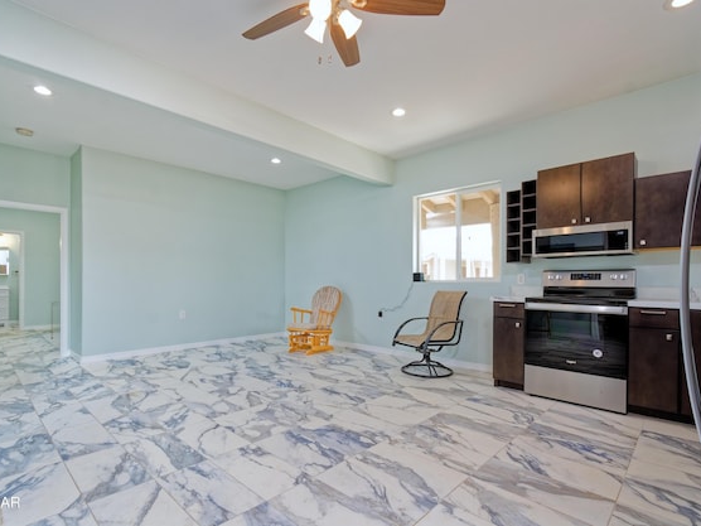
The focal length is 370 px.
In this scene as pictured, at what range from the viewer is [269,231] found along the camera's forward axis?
6768 millimetres

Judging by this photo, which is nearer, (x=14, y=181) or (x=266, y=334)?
(x=14, y=181)

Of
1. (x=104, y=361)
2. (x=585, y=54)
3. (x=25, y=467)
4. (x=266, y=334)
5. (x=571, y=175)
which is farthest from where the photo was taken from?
(x=266, y=334)

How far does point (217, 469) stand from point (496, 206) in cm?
392

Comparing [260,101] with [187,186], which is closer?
[260,101]

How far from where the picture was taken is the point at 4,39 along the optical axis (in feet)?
7.27

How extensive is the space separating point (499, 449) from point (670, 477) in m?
0.86

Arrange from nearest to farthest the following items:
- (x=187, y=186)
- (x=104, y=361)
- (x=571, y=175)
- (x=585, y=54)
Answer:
(x=585, y=54) → (x=571, y=175) → (x=104, y=361) → (x=187, y=186)

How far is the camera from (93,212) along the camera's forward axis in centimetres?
462

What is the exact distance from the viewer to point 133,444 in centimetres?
239

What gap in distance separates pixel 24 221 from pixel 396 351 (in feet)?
25.8

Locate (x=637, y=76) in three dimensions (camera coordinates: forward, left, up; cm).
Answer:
(321, -239, 156)

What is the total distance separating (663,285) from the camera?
3.27 meters

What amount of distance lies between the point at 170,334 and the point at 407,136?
14.0 feet

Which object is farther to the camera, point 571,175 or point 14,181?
point 14,181

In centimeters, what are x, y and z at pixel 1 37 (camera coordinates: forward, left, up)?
(221, 214, 138)

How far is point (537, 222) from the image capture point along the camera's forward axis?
374 centimetres

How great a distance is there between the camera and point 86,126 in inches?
158

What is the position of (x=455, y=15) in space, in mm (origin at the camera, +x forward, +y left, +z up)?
(2454, -680, 1606)

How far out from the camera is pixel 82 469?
6.76 ft

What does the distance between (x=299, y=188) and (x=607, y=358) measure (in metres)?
5.18

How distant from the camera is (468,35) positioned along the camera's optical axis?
266cm

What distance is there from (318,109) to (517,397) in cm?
335
